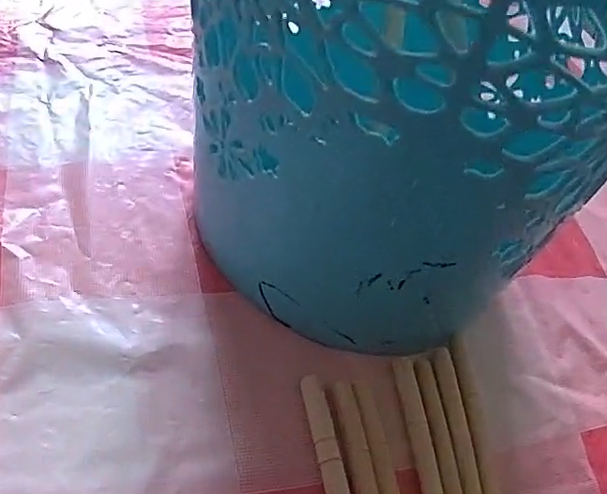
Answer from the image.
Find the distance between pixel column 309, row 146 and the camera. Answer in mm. 112 mm
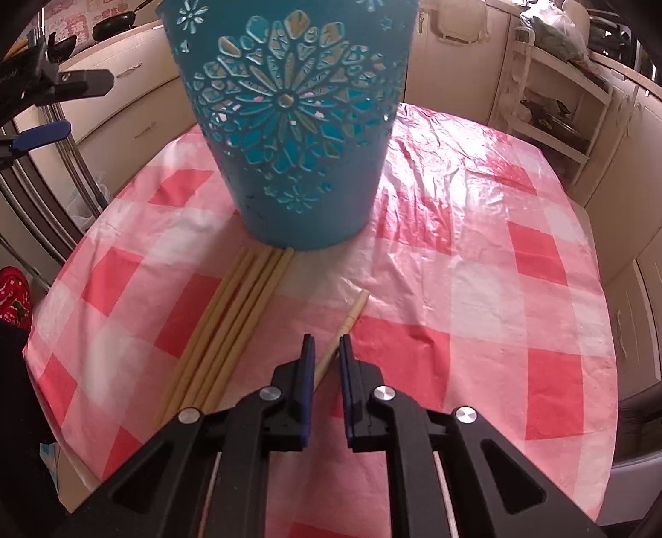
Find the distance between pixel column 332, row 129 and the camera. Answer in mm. 101 mm
